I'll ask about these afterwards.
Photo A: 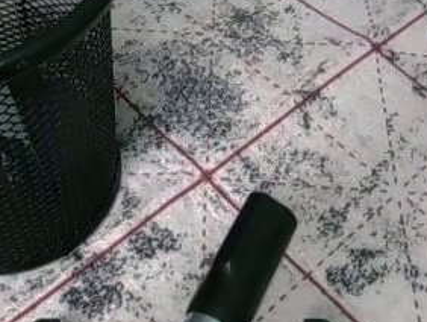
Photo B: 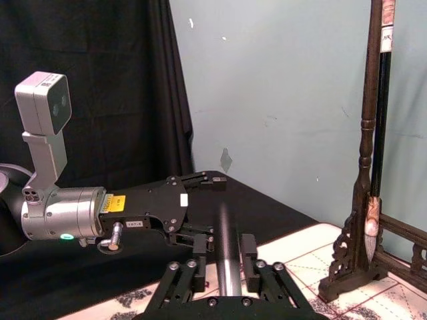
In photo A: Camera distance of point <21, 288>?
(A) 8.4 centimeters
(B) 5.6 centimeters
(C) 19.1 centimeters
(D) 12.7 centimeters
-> C
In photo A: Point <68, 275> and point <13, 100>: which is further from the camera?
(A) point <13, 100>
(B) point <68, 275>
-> B
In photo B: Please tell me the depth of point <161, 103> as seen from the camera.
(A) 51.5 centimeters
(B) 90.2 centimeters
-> B
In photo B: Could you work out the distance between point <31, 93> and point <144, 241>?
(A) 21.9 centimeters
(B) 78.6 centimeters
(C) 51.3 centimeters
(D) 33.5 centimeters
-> D
